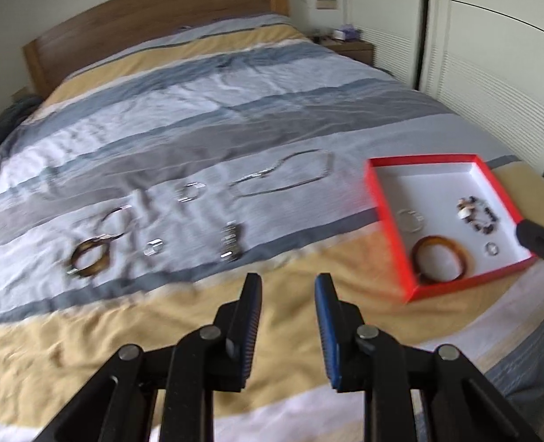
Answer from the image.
Of point (101,320) and point (441,329), the camera is farther from point (101,320).
From the camera's viewpoint, the closer of point (282,237) and point (301,113) is point (282,237).
Point (428,245) lies at roughly 0.301 metres from the camera.
From where the picture was taken, point (420,201) is about 0.349 metres away.
